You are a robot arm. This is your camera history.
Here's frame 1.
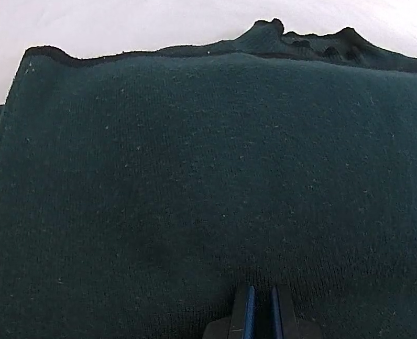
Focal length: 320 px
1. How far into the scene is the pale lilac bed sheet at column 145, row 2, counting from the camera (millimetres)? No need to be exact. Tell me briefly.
Depth: 396 millimeters.
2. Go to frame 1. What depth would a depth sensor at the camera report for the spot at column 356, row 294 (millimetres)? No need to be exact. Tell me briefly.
Roughly 110 millimeters.
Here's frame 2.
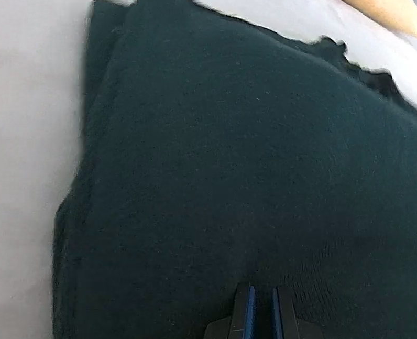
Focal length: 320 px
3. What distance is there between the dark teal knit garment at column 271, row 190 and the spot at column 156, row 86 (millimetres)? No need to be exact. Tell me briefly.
They're about 72 millimeters apart.
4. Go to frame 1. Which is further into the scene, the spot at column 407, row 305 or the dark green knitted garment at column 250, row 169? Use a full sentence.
The dark green knitted garment at column 250, row 169, it's more distant.
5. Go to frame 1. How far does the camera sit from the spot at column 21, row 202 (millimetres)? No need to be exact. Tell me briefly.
Depth: 136 millimeters.
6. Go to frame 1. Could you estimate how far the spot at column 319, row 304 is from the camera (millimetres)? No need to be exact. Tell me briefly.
109 millimeters from the camera.
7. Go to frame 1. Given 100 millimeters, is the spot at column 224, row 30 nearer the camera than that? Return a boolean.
False
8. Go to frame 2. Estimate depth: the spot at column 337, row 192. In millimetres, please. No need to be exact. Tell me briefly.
It's about 157 millimeters away.
